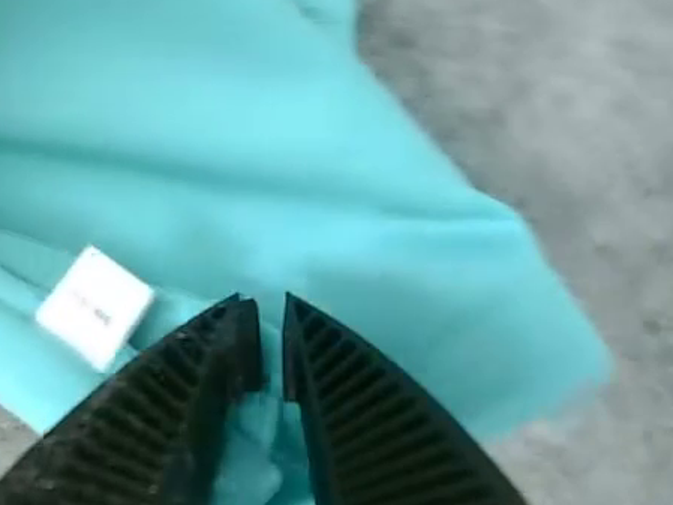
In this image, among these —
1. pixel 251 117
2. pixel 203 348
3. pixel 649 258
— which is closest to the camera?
pixel 203 348

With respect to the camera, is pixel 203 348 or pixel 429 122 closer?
pixel 203 348

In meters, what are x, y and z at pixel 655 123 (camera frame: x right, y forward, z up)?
(0.068, 0.153, 0.028)

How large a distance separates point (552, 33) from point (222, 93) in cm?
6.9

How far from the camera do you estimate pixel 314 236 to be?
0.152 meters

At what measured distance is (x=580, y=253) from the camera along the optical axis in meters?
0.164

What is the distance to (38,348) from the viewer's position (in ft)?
0.479

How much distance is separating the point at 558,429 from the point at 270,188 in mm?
100

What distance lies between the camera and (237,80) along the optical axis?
0.138 meters

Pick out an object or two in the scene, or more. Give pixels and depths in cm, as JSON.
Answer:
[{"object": "teal shirt", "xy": [104, 89], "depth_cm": 13.8}]

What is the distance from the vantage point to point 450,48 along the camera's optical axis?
0.143 meters

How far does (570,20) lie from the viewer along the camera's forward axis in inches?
5.64

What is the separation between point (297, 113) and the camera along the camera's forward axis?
141 millimetres

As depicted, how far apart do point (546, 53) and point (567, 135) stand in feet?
0.061

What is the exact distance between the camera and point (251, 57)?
0.137 metres

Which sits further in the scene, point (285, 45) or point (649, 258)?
point (649, 258)

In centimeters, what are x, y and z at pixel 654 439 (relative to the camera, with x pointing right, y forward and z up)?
(8.3, 18.8, -4.9)
